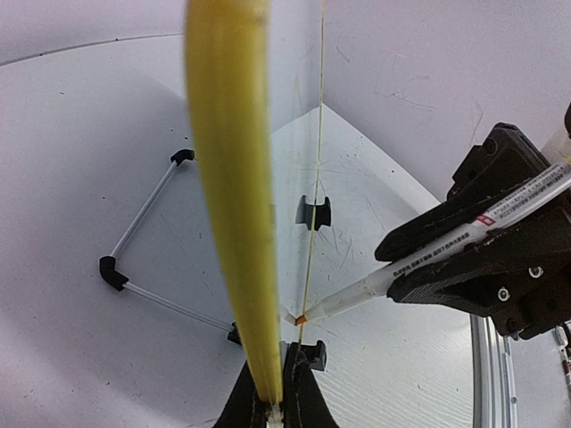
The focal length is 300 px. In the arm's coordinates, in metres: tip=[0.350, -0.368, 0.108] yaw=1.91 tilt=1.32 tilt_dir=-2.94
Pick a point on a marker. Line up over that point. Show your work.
Marker: at (530, 196)
Going straight down, the gripper lands at: (194, 405)
Offset right in the picture ≈ 0.058 m
Offset up in the picture ≈ 0.030 m
Picture right, in the arm's axes = (cos(yaw), sin(yaw)) = (cos(1.91), sin(1.91)) = (-0.333, 0.943)
Picture up, in the arm's axes = (-sin(yaw), cos(yaw)) = (-0.943, -0.333)
Move = offset right × picture right + offset up × picture up = 0.058 × (-0.333, 0.943) + 0.030 × (-0.943, -0.333) = (-0.048, 0.045) m
New position = tip + move = (0.350, -0.368) + (-0.048, 0.045) = (0.302, -0.323) m
Distance to move = √((-0.048)² + 0.045²) = 0.066 m
Lined up to begin with (within 0.02 m)? 0.066 ≥ 0.02, so no
